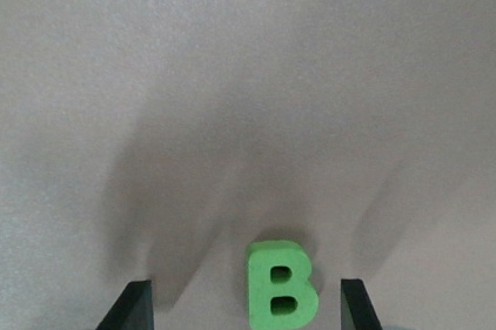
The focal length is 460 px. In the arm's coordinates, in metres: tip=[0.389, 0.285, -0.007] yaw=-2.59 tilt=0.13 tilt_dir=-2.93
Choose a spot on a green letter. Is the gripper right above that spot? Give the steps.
Green letter: at (285, 300)
Going straight down, the gripper lands at: (245, 297)
Gap right in the image ≈ 0.014 m
Gap up in the image ≈ 0.000 m
Image right, in the arm's axes = (cos(yaw), sin(yaw)) = (cos(-2.59), sin(-2.59)) = (-0.852, -0.524)
Image up, in the arm's axes = (-sin(yaw), cos(yaw)) = (0.524, -0.852)
Move = gap right × image right + gap up × image up = 0.014 × (-0.852, -0.524) + 0.000 × (0.524, -0.852) = (-0.012, -0.007) m
Target = tip + move = (0.389, 0.285) + (-0.012, -0.007) = (0.377, 0.278) m
Distance to move = √((-0.012)² + (-0.007)²) = 0.014 m
Lined up (within 0.02 m)? 0.014 < 0.02, so yes
